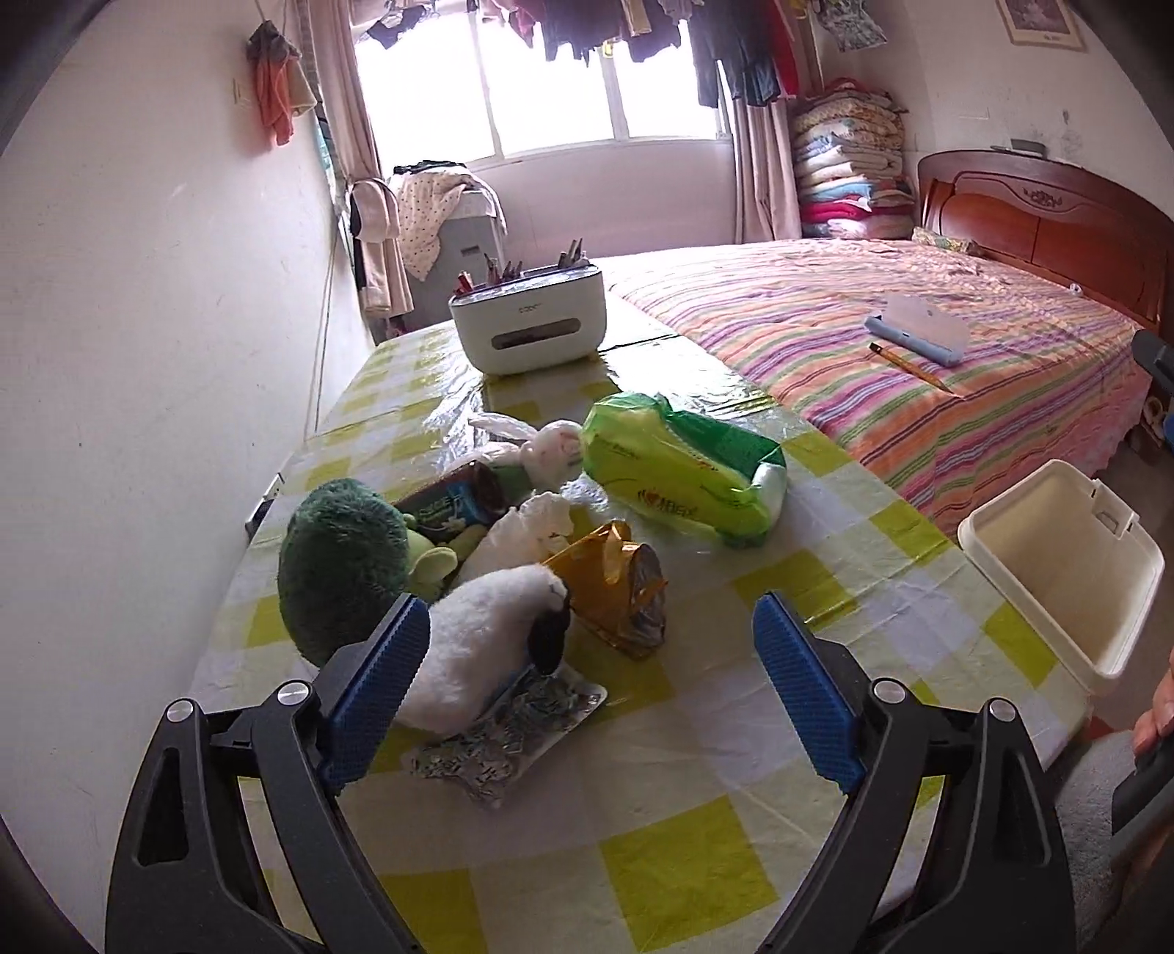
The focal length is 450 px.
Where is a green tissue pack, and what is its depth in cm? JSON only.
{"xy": [682, 469], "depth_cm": 25.9}
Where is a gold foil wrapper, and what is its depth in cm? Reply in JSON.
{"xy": [616, 588], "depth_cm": 21.4}
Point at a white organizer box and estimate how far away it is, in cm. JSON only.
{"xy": [527, 323], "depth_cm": 53.0}
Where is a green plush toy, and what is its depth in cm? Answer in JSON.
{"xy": [340, 564], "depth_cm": 18.7}
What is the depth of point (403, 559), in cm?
22.1
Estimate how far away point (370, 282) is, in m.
1.443
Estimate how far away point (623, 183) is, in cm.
234.1
